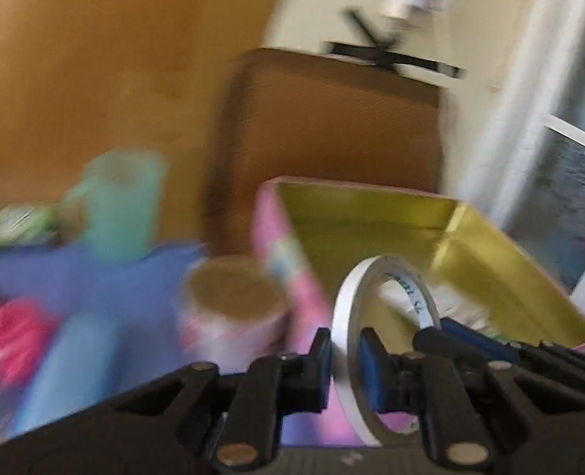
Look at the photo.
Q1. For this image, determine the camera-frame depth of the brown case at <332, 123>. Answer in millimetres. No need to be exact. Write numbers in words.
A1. four hundred fifty-eight millimetres

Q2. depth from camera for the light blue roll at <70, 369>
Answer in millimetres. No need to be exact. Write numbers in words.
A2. two hundred fifty-seven millimetres

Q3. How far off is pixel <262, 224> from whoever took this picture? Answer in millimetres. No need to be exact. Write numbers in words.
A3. four hundred twenty-one millimetres

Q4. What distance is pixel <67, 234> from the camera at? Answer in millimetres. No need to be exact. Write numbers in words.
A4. three hundred eighty-four millimetres

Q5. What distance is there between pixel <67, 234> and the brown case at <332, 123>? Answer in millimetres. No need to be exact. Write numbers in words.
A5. three hundred thirty-six millimetres

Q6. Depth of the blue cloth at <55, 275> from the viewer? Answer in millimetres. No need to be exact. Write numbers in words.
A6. three hundred forty-five millimetres

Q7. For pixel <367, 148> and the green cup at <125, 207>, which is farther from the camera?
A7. pixel <367, 148>

